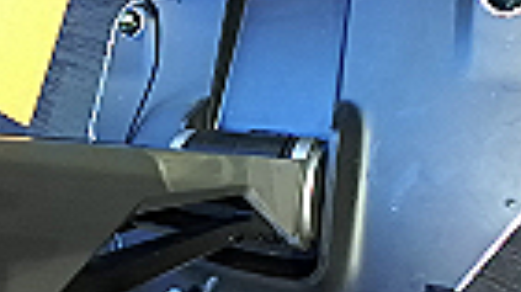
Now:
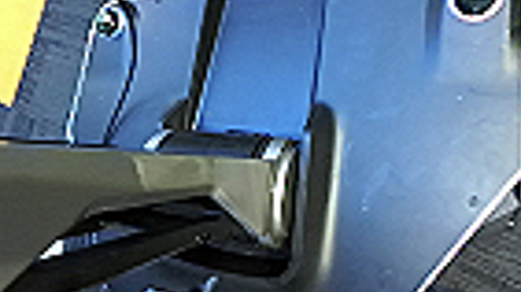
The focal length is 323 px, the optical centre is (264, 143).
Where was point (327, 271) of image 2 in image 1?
[356, 273]
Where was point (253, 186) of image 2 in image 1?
[283, 186]
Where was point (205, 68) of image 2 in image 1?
[227, 66]
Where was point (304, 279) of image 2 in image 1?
[333, 280]
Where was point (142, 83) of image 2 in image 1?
[164, 82]
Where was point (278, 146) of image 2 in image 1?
[305, 145]
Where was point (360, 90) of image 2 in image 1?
[387, 88]
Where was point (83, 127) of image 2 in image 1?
[105, 127]
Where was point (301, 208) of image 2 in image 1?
[330, 208]
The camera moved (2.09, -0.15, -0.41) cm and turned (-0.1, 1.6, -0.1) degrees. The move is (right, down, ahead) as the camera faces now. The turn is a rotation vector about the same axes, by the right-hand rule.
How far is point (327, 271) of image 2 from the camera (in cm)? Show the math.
Same point in image 1: (356, 273)
Lens distortion: small
With the camera's turn undone = (356, 273) rotated by (0.1, -1.6, 0.1) degrees = (346, 272)
Shift in x = 346 − 327 = 19 px
Pixels from centre = 346 − 264 = 82 px
Depth = (focal length × move right − pixels from centre × move ahead) ÷ shift = (323 × 2.09 − 82 × (-0.41)) ÷ 19 = (675.07 − (-33.62)) ÷ 19 = 708.69 ÷ 19 = 37.3 cm
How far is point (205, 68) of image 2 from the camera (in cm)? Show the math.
Same point in image 1: (227, 66)
Lens distortion: small
With the camera's turn undone = (227, 66) rotated by (0.1, -1.6, 0.1) degrees = (218, 65)
Shift in x = 218 − 205 = 13 px
Pixels from centre = 218 − 264 = -46 px
Depth = (focal length × move right − pixels from centre × move ahead) ÷ shift = (323 × 2.09 − (-46) × (-0.41)) ÷ 13 = (675.07 − 18.86) ÷ 13 = 656.21 ÷ 13 = 50.5 cm
